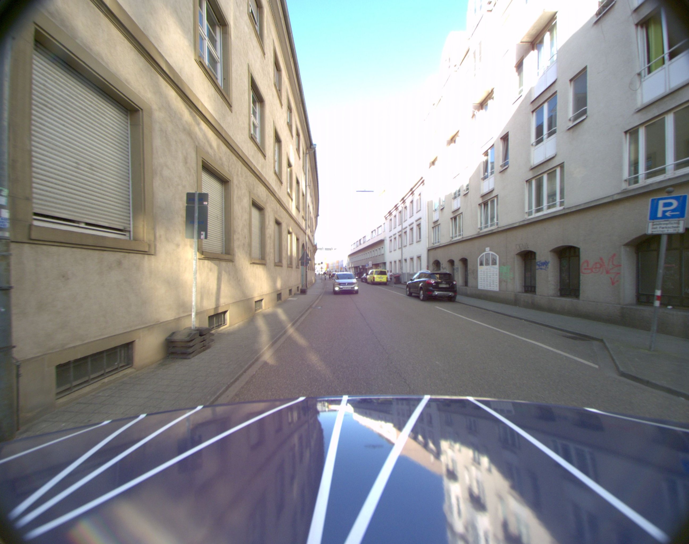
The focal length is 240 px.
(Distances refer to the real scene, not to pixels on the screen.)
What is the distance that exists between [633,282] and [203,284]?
35.7ft

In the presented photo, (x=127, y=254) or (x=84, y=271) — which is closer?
(x=84, y=271)

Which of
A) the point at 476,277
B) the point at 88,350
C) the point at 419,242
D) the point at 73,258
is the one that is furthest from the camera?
the point at 419,242

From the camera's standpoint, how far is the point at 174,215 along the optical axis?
4511mm

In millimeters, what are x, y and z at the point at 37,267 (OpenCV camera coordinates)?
(-3185, -71, 2495)

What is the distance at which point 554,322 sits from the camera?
780 centimetres

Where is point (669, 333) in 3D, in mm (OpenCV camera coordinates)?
(7355, 1340, 5496)

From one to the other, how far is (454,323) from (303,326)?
4863 millimetres

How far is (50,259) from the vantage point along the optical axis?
2.60 meters

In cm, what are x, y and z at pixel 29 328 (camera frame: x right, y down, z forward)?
(-319, 54, 244)

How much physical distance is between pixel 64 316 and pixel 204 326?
2797 mm

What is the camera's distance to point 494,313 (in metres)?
9.85

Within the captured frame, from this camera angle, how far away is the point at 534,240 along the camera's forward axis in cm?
939

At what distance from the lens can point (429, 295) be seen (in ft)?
41.1

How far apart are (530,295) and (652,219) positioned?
6.50 m

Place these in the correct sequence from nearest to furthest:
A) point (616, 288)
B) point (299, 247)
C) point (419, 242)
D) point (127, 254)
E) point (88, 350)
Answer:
point (88, 350) < point (127, 254) < point (616, 288) < point (299, 247) < point (419, 242)

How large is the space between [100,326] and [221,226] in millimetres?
3915

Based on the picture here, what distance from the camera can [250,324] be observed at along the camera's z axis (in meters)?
7.61

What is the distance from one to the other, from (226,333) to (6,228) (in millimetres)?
4582

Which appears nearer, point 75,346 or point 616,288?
point 75,346

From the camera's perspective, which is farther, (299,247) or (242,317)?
(299,247)

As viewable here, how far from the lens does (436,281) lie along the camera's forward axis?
41.1 feet

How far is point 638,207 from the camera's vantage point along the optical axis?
6.11 metres
